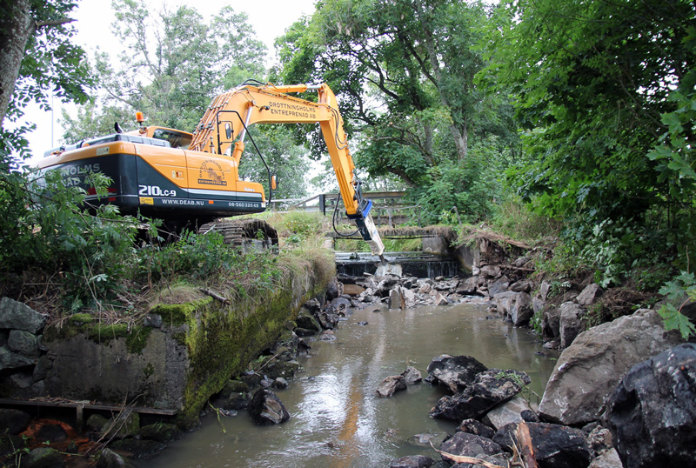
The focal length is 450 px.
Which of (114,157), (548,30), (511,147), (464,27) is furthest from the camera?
(511,147)

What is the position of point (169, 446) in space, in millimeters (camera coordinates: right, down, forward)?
(-1354, 1611, 3439)

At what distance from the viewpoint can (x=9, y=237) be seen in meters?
3.99

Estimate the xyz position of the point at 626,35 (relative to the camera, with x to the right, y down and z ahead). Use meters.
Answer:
(2.00, -1.42, 3.25)

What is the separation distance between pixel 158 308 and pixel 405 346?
3.62 meters

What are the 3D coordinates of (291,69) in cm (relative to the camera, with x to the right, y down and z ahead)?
(-216, -636, 1752)

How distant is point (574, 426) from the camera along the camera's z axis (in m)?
3.22

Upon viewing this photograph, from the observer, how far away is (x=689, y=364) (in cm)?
206

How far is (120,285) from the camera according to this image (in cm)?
410

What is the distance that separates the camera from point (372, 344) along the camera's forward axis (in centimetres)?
642

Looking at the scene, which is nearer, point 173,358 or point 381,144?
point 173,358

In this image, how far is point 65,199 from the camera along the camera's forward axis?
3785mm

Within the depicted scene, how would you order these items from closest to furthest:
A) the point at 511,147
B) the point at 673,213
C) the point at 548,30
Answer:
the point at 548,30, the point at 673,213, the point at 511,147

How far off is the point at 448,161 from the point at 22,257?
1495cm

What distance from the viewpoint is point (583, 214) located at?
5758mm

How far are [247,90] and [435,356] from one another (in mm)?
5023

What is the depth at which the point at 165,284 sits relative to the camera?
4.24 m

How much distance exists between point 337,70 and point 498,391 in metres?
15.7

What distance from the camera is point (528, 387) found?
4.35m

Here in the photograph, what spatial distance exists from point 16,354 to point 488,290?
28.6 feet

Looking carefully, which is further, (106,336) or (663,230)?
(663,230)

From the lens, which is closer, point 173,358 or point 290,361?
point 173,358

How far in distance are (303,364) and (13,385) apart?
2902mm
